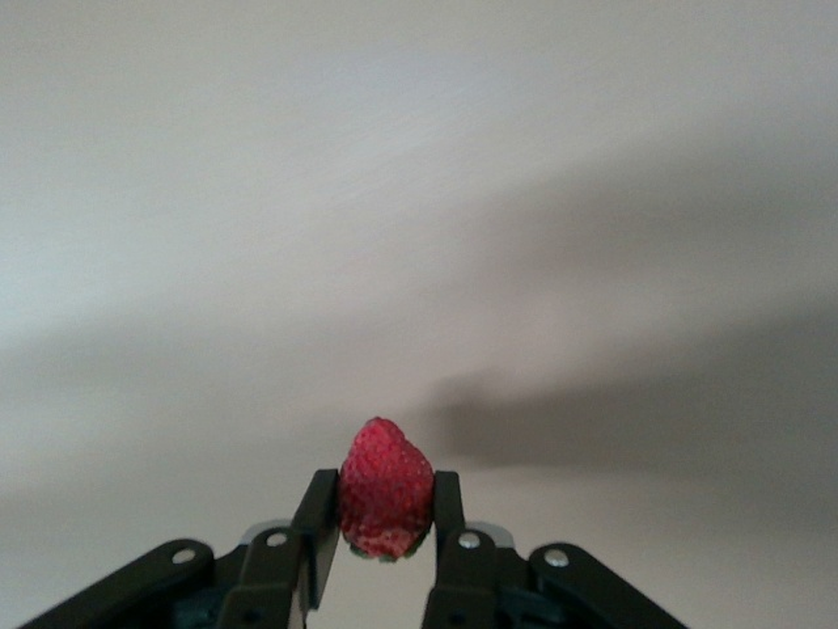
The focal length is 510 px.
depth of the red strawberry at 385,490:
143 mm.
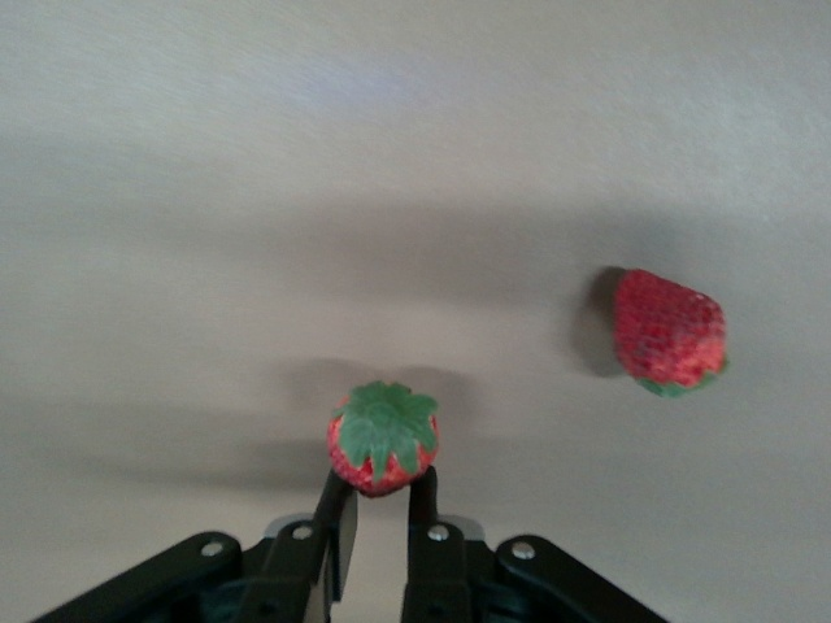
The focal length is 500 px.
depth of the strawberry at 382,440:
139 mm.
